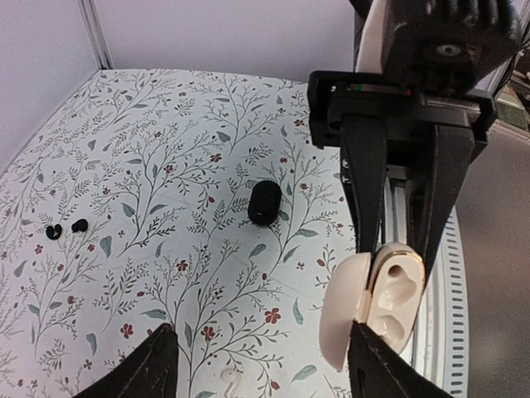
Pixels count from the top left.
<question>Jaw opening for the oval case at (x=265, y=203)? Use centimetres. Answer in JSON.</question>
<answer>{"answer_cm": 3.8}</answer>
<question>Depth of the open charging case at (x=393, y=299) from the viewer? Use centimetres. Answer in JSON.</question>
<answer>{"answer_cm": 10.2}</answer>
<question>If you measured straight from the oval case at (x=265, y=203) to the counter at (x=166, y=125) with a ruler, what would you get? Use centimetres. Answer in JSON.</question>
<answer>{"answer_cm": 25.7}</answer>
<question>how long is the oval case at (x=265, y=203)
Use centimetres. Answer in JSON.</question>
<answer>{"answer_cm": 6.3}</answer>
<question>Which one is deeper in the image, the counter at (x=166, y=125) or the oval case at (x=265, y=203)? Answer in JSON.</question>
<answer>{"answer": "counter"}</answer>
